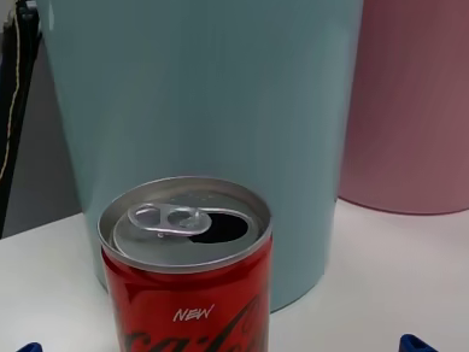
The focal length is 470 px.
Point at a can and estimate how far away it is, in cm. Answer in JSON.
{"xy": [188, 285], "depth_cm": 12.6}
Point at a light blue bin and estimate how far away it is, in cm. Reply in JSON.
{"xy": [218, 4], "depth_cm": 16.5}
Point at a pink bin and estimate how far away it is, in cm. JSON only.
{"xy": [435, 89], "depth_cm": 28.9}
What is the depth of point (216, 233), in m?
0.142
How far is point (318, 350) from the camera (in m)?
0.233
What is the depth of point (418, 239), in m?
0.316
